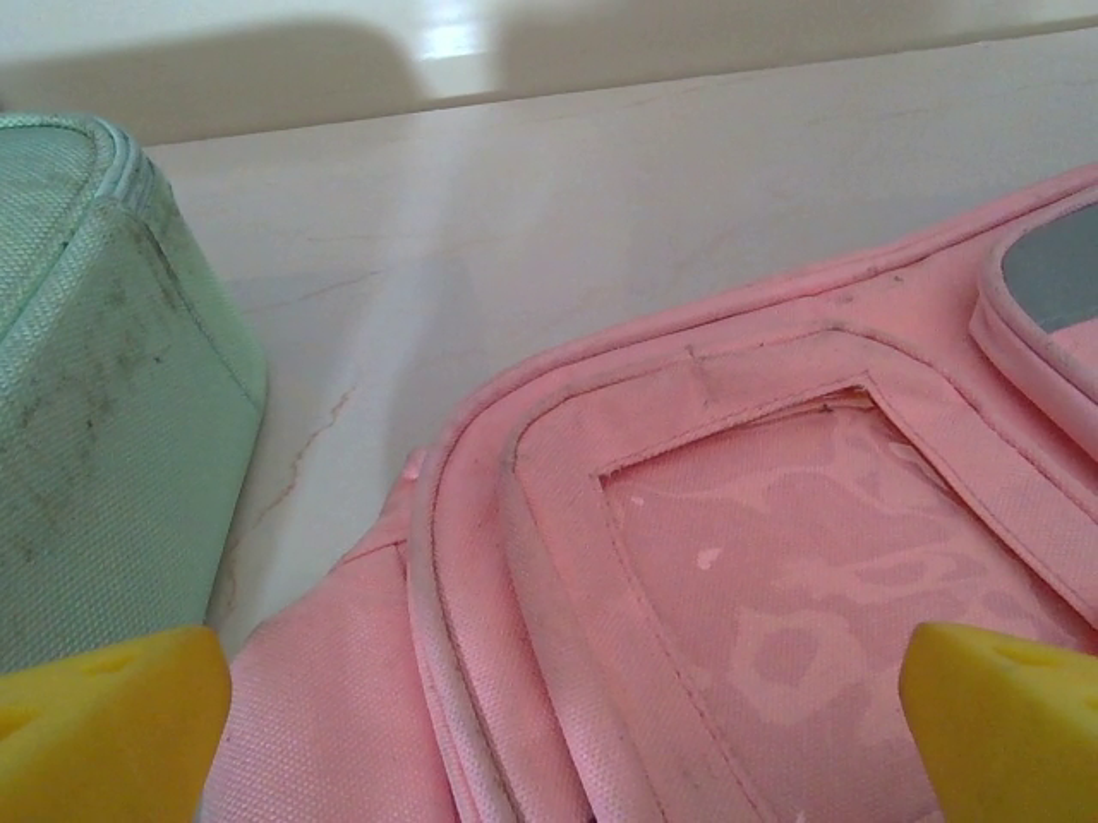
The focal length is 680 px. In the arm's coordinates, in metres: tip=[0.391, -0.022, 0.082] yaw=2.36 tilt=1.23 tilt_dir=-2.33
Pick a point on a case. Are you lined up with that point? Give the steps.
Case: at (86, 395)
Going straight down, the gripper lands at: (571, 721)
Offset right in the image ≈ -0.114 m
Offset up in the image ≈ 0.073 m
Image right, in the arm's axes = (cos(yaw), sin(yaw)) = (cos(2.36), sin(2.36)) = (-0.710, 0.704)
Image up, in the arm's axes = (-sin(yaw), cos(yaw)) = (-0.704, -0.710)
Move = offset right * image right + offset up * image up = -0.114 * (-0.710, 0.704) + 0.073 * (-0.704, -0.710) = (0.030, -0.132) m
Target = tip + move = (0.391, -0.022) + (0.030, -0.132) = (0.421, -0.154) m
Length of the move = sqrt(0.030^2 + (-0.132)^2) = 0.135 m
Lined up (within 0.02 m)? 0.135 >= 0.02, so no
